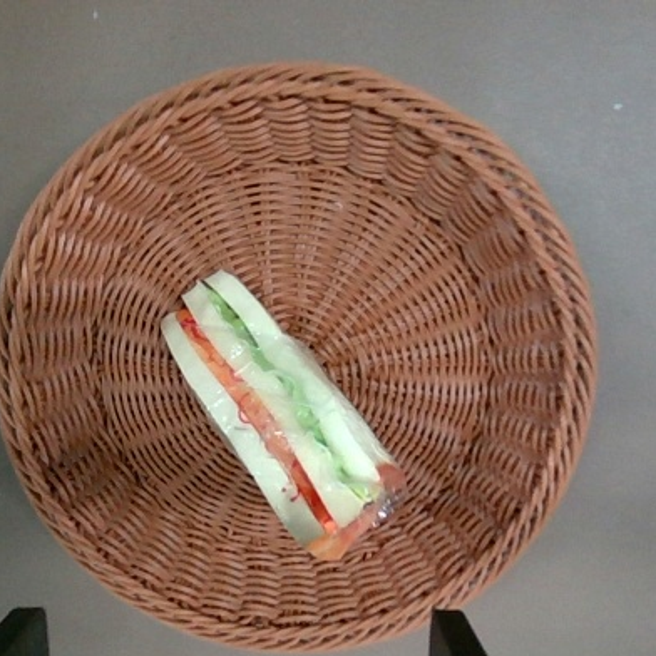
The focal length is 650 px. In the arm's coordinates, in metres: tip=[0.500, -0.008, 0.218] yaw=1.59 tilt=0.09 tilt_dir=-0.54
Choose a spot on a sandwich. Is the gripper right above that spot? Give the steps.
Sandwich: pixel (280, 409)
Spot straight below the gripper: (273, 475)
Gap right in the image ~ 0.002 m
Gap up in the image ~ 0.024 m
Image right, in the arm's axes = (cos(yaw), sin(yaw)) = (cos(1.59), sin(1.59)) = (-0.019, 1.000)
Image up, in the arm's axes = (-sin(yaw), cos(yaw)) = (-1.000, -0.019)
Move = gap right * image right + gap up * image up = 0.002 * (-0.019, 1.000) + 0.024 * (-1.000, -0.019) = (-0.024, 0.002) m
New position = tip + move = (0.500, -0.008) + (-0.024, 0.002) = (0.476, -0.006) m
Length of the move = sqrt((-0.024)**2 + 0.002**2) = 0.024 m
Lined up (within 0.02 m)? 0.024 >= 0.02, so no
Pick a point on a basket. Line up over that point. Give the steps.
Basket: pixel (474, 251)
Spot straight below the gripper: (273, 475)
Gap right in the image ~ 0.097 m
Gap up in the image ~ 0.088 m
Image right, in the arm's axes = (cos(yaw), sin(yaw)) = (cos(1.59), sin(1.59)) = (-0.019, 1.000)
Image up, in the arm's axes = (-sin(yaw), cos(yaw)) = (-1.000, -0.019)
Move = gap right * image right + gap up * image up = 0.097 * (-0.019, 1.000) + 0.088 * (-1.000, -0.019) = (-0.090, 0.095) m
New position = tip + move = (0.500, -0.008) + (-0.090, 0.095) = (0.410, 0.087) m
Length of the move = sqrt((-0.090)**2 + 0.095**2) = 0.131 m
Lined up already (within 0.02 m)? 0.131 >= 0.02, so no
